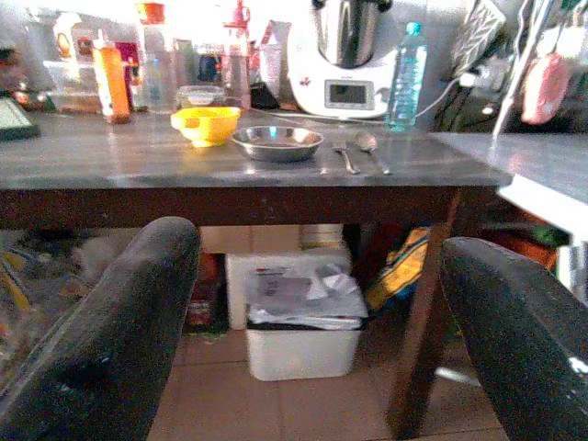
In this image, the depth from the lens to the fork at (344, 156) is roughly 63 cm.
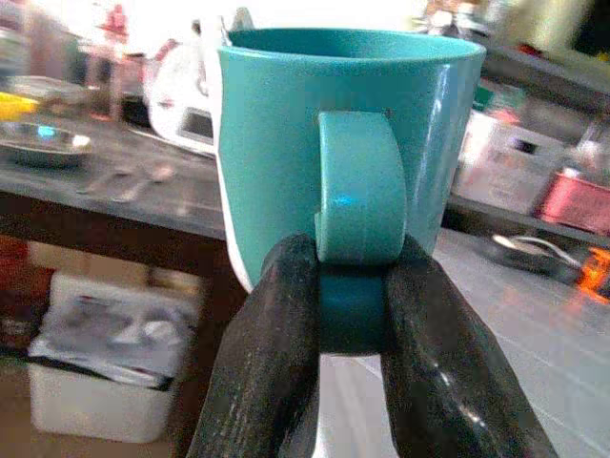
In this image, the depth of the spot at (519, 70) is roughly 89 cm.
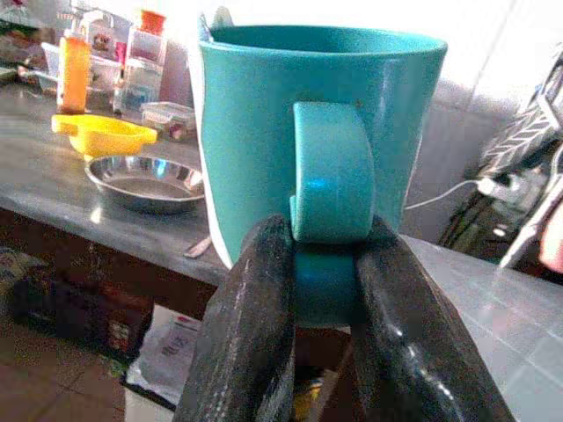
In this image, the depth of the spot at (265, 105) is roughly 9 cm.
